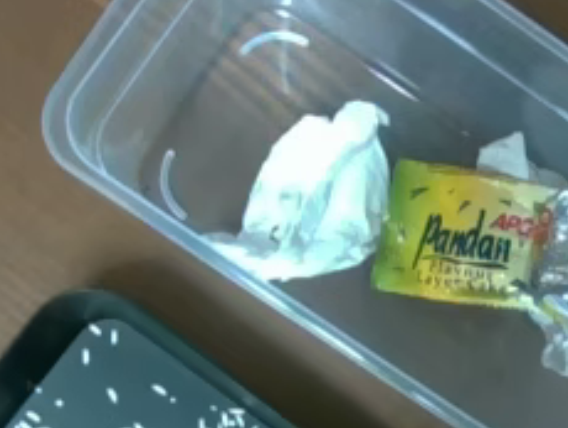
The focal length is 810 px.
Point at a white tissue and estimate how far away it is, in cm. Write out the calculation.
Position in the image: (317, 196)
Endpoints: (268, 157), (378, 237)
Apparent size = √((378 - 268)² + (237 - 157)²) = 136 px
Real size ≈ 5.6 cm
Depth = focal length × real size / apparent size = 810 × 5.6 / 136 = 33.4 cm
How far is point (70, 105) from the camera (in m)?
0.255
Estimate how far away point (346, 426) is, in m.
0.361
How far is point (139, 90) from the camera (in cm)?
30.4
